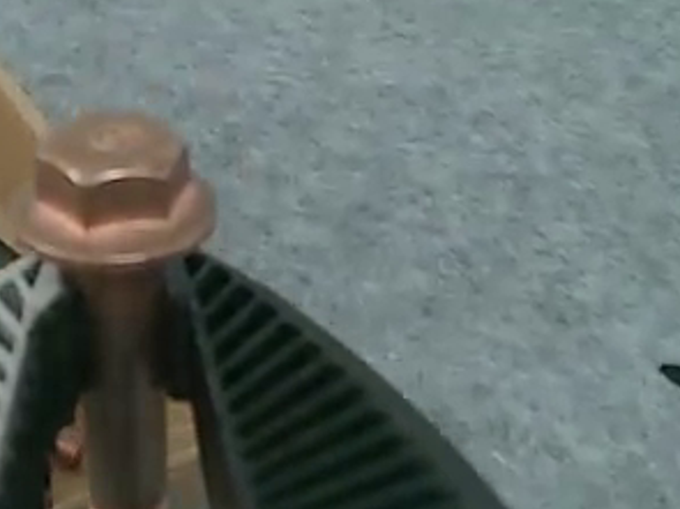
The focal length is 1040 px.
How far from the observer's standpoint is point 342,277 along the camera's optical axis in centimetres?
43.6

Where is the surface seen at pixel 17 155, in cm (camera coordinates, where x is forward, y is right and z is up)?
(39.6, -12.7, 3.8)

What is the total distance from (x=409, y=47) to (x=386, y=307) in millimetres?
213

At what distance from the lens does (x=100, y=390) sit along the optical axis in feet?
0.407

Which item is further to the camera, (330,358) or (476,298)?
(476,298)

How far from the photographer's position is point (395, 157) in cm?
50.5

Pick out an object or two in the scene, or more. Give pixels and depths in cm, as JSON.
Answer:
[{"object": "copper bolt", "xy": [127, 491], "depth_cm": 14.0}]

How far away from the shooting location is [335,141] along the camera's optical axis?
0.503 m

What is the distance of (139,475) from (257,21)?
0.460 meters

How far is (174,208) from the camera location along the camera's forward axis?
0.369 feet

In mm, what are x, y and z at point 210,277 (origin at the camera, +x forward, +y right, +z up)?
(119, -15, -3)

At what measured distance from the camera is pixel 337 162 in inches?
19.41

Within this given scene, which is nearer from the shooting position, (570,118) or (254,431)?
(254,431)

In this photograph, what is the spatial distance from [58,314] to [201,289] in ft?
0.053

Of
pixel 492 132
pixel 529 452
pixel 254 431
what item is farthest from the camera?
pixel 492 132

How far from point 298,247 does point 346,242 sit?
2.3cm

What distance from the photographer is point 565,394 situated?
0.419m

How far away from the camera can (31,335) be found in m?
0.108
